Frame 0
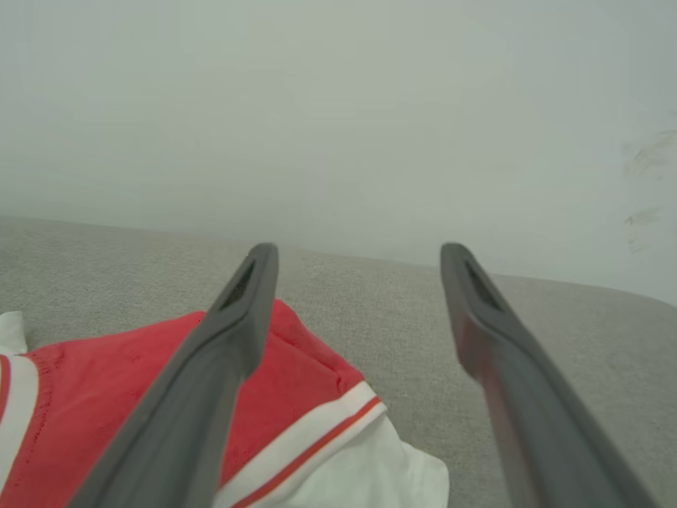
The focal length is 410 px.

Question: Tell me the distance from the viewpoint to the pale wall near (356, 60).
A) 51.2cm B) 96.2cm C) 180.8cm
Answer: A

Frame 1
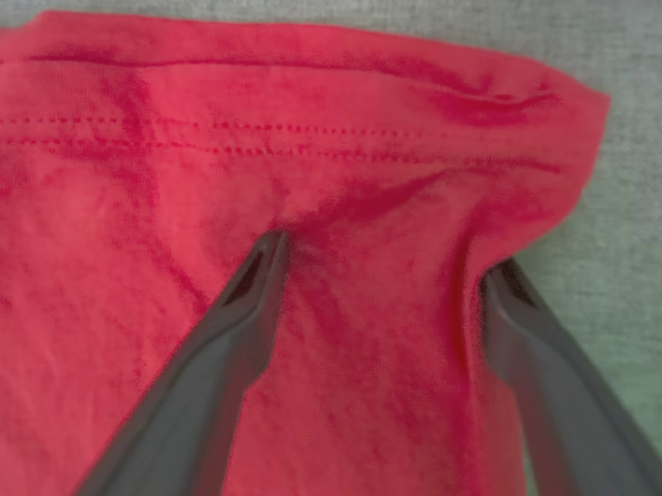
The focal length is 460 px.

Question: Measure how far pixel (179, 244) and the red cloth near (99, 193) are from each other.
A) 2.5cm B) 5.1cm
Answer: A

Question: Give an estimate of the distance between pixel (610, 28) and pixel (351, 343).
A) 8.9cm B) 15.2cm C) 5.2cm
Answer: A

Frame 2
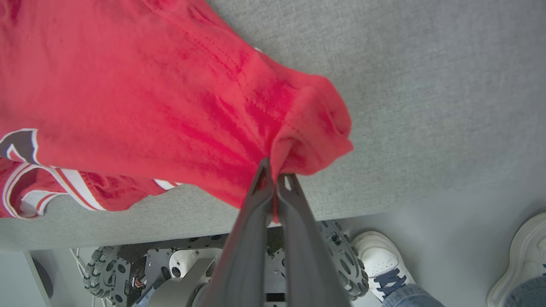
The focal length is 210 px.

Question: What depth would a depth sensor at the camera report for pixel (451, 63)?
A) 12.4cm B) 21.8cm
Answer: A

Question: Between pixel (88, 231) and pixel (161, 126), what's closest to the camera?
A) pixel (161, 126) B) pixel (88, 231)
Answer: A

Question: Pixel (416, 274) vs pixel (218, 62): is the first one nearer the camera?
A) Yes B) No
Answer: B

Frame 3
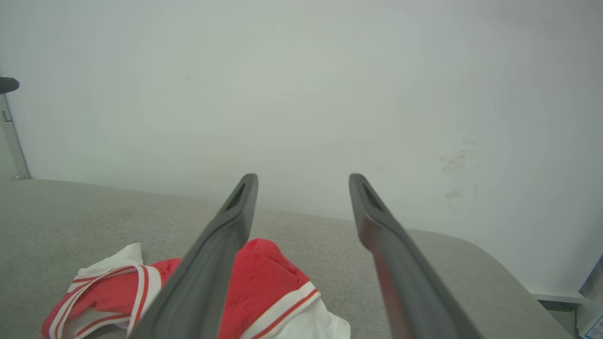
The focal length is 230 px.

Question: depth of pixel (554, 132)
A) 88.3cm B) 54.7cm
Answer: B

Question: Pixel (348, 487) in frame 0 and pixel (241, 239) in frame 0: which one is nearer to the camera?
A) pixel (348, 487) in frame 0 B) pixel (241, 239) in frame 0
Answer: A

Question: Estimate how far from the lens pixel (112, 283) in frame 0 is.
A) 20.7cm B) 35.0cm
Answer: B

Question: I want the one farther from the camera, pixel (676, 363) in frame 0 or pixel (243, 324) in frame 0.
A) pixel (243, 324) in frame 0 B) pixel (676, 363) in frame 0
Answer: B

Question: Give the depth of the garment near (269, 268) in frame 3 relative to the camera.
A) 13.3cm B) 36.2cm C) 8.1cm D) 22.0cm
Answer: D

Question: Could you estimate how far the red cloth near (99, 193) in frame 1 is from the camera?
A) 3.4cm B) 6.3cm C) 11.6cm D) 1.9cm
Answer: C

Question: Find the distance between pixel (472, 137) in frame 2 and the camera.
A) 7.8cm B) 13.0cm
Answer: B

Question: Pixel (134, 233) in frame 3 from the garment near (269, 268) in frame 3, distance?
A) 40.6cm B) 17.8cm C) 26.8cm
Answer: C

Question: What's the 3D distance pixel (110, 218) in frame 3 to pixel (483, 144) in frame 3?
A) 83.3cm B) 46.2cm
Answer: A

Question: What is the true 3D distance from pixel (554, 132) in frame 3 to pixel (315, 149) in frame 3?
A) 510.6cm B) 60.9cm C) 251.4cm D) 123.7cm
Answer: B

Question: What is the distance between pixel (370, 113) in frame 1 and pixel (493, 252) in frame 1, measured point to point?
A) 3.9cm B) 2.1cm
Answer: A

